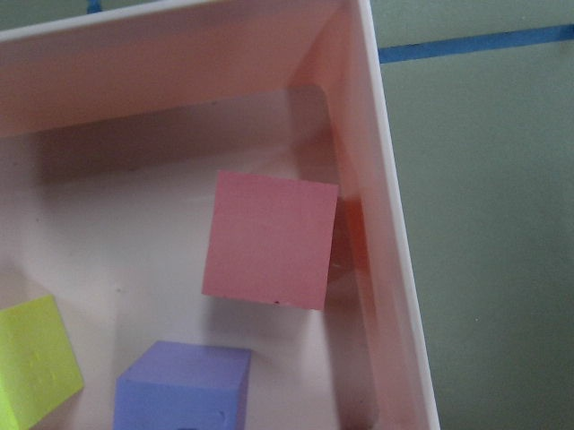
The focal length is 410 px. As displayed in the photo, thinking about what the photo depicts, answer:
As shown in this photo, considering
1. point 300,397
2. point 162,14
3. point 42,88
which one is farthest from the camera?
point 300,397

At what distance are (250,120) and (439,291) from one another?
6.37 inches

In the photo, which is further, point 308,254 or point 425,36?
point 425,36

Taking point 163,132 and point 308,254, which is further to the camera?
point 163,132

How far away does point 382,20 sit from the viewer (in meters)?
0.267

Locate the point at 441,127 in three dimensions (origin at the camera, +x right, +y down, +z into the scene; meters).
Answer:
(0.098, -0.055, 0.265)

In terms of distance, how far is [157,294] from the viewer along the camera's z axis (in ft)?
0.870

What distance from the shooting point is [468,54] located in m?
0.265

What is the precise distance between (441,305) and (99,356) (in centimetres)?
22.1

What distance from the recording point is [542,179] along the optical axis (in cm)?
26.2

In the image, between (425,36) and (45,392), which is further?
(425,36)

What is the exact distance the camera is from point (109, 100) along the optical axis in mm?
242

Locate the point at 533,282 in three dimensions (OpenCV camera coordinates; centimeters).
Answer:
(15.5, 4.4, 26.1)

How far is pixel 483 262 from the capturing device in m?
0.262

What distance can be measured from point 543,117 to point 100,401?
336 mm

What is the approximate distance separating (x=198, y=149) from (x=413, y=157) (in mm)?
137

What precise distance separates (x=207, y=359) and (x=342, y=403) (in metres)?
0.090

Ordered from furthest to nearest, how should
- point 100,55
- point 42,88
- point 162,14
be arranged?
point 42,88, point 100,55, point 162,14

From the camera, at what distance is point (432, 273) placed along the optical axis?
10.35 inches

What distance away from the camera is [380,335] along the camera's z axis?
0.751 feet

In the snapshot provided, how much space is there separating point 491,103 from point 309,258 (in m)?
0.162

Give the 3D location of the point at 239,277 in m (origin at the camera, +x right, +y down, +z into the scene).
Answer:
(-0.024, 0.032, 0.205)

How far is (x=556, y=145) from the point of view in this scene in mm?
263
